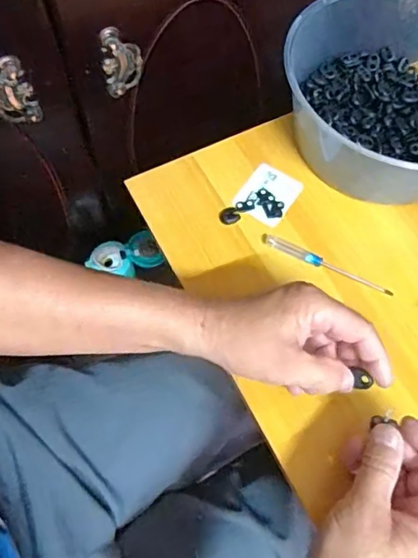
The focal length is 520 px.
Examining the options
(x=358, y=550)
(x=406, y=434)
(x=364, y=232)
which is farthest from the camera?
(x=364, y=232)

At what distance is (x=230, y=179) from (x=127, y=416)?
0.810ft

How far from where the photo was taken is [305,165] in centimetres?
52.3

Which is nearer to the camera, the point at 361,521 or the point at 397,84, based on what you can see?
the point at 361,521

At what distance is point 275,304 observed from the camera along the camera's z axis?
36.6 cm

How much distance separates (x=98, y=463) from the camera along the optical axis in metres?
0.495

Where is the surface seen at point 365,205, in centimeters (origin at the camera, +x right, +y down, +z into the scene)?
(15.6, -7.4, 50.4)

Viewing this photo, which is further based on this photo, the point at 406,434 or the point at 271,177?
the point at 271,177

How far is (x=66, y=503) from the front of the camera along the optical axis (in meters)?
0.455

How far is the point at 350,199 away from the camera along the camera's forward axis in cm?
50.7

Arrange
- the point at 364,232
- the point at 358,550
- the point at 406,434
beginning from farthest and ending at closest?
the point at 364,232 → the point at 406,434 → the point at 358,550

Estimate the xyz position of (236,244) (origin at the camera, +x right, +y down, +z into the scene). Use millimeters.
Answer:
(26, -34, 481)

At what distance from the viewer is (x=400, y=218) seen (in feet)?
1.637

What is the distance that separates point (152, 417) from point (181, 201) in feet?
0.678

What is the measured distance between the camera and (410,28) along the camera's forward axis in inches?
22.15

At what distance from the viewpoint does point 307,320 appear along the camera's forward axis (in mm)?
362

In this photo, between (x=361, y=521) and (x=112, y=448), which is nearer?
(x=361, y=521)

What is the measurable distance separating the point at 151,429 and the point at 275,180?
269 millimetres

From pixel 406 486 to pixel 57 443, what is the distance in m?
0.289

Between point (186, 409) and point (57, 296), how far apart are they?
210 mm

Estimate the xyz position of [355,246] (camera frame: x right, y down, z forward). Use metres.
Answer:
(0.140, -0.032, 0.485)

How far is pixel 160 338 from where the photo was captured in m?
0.370

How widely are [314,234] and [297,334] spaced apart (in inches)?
5.92
